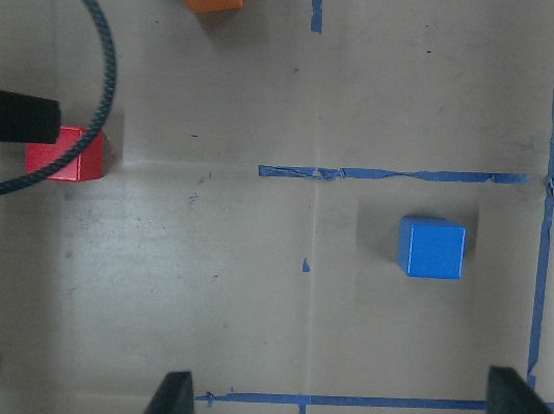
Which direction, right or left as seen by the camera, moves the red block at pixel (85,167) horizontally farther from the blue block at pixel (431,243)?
left
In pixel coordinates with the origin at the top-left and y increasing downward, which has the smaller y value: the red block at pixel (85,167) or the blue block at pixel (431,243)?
the red block
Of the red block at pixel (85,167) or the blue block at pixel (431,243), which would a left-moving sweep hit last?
the red block
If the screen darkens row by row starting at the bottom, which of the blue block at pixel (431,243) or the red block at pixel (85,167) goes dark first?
the blue block
